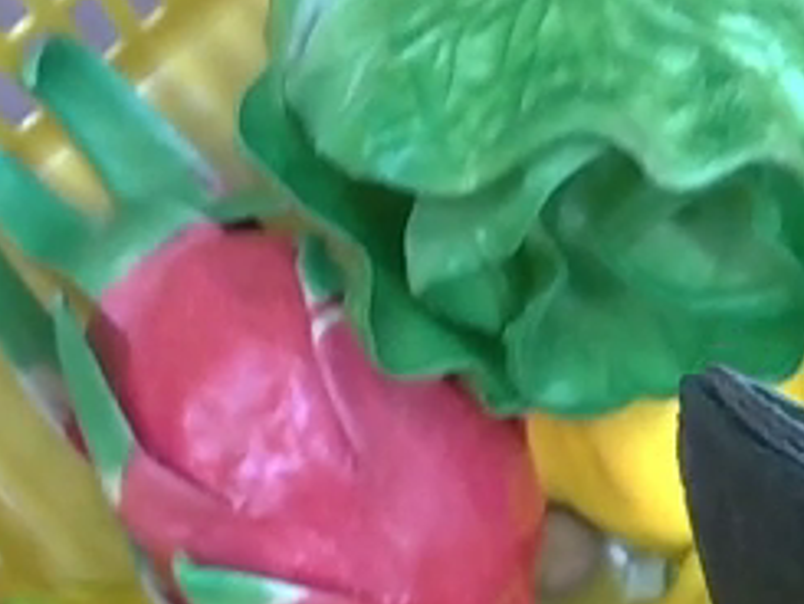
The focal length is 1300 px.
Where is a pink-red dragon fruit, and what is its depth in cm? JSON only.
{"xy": [333, 513], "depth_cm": 25.6}
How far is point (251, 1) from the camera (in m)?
0.35
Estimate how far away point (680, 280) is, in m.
0.25
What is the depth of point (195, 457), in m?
0.26
